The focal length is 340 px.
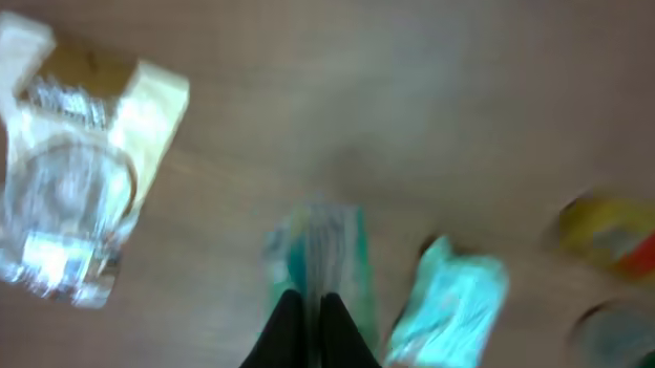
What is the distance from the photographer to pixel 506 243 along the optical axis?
0.30 m

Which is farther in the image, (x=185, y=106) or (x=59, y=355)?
(x=59, y=355)

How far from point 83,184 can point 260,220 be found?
0.15m

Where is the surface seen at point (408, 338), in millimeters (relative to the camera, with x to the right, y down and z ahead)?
(72, 137, 302)

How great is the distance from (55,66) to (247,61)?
15.3cm

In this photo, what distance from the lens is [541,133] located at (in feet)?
0.94

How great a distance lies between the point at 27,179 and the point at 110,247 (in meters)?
0.09

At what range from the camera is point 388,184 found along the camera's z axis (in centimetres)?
30.2

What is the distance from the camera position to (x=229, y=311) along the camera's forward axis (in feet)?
1.09

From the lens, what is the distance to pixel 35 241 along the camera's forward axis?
0.935ft

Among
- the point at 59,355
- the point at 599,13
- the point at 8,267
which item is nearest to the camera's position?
the point at 599,13

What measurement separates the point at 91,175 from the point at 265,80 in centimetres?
17.1

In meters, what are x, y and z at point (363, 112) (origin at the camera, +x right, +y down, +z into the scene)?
(0.031, -0.061, 0.293)

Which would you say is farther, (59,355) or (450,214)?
(59,355)

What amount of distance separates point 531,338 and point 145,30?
1.467 feet

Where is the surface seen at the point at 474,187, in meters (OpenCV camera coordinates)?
(0.128, 0.003, 0.298)

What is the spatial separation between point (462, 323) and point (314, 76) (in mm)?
245

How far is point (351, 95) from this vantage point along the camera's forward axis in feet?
0.95

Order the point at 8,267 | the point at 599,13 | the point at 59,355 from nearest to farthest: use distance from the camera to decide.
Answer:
1. the point at 599,13
2. the point at 8,267
3. the point at 59,355

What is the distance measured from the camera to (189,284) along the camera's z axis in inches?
12.94

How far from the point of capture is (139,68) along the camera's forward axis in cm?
29.3

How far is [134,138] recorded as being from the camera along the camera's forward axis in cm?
28.9
